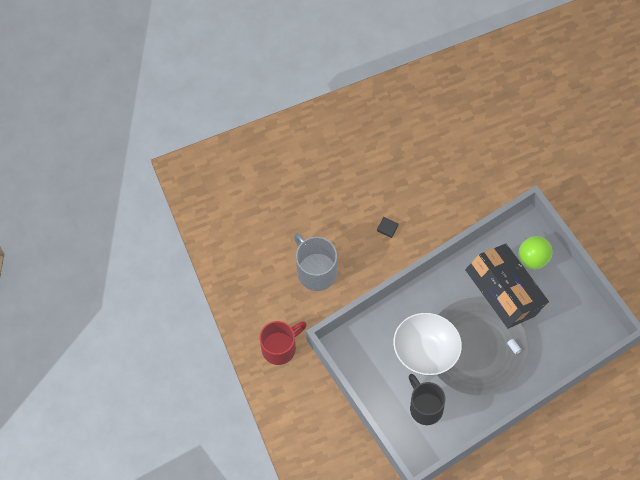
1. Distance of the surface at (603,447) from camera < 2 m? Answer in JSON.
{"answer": false}
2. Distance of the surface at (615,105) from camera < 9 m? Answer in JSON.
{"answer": true}
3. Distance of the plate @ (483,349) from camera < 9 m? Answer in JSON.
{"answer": true}
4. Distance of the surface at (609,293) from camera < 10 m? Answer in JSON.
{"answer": true}
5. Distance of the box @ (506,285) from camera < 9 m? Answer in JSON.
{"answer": true}
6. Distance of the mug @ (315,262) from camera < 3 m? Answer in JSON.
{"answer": false}
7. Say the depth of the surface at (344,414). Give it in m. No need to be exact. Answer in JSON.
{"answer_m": 4.0}
